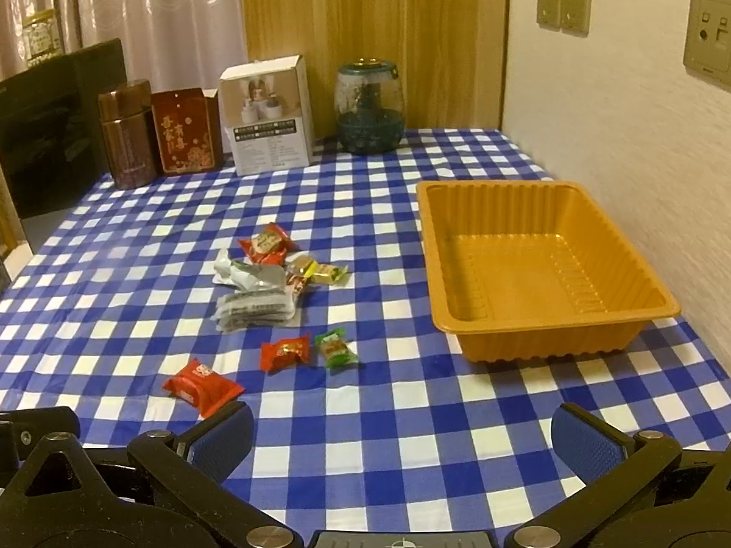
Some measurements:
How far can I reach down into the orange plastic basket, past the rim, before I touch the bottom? 6 centimetres
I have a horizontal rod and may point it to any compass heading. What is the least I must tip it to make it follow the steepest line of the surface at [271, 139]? 89 deg
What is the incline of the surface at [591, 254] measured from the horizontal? 76 deg
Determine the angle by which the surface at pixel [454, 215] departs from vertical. 15 deg
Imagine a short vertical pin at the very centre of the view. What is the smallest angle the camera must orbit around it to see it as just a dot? 55 deg
